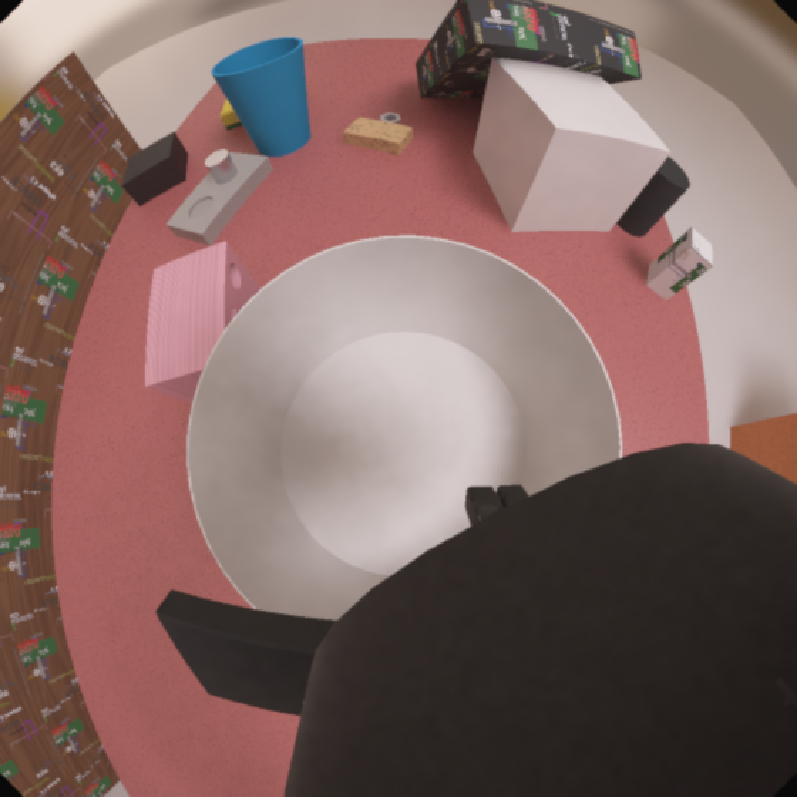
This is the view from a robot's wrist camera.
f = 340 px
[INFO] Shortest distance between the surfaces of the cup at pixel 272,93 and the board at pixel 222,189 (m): 0.014
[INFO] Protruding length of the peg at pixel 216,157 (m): 0.024
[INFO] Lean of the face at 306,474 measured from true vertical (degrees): 90
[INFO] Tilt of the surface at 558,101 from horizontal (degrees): 0
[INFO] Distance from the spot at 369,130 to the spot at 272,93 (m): 0.098
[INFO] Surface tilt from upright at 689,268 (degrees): 0
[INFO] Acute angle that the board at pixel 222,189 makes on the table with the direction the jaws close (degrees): 66
